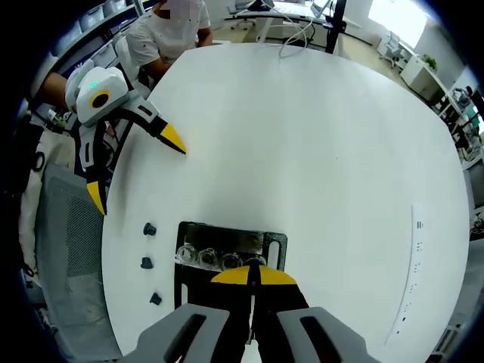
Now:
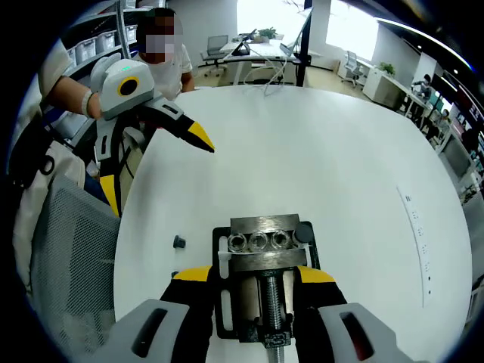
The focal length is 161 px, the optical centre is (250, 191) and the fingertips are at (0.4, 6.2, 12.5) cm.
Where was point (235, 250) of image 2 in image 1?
[184, 260]
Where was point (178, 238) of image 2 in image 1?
[149, 226]
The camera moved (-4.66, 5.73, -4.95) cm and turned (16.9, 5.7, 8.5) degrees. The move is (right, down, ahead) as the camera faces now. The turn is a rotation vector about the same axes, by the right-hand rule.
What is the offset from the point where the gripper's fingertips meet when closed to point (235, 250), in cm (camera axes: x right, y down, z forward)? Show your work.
Same point in image 1: (184, 260)
Lens distortion: too large to triangulate
Estimated depth ~ 15.4 cm
Right of the camera ~ -1.5 cm
Down from the camera ~ 5.9 cm
Offset = (right, down, depth) - fingertips = (-1.5, 5.9, 15.4) - (0.4, 6.2, 12.5) = (-1.9, -0.3, 2.9) cm
Between the fingers? no
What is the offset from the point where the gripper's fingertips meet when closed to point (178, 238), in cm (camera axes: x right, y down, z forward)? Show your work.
Same point in image 1: (149, 226)
Lens distortion: too large to triangulate
Estimated depth ~ 19.8 cm
Right of the camera ~ -9.8 cm
Down from the camera ~ 6.4 cm
Offset = (right, down, depth) - fingertips = (-9.8, 6.4, 19.8) - (0.4, 6.2, 12.5) = (-10.2, 0.2, 7.3) cm
Between the fingers? no
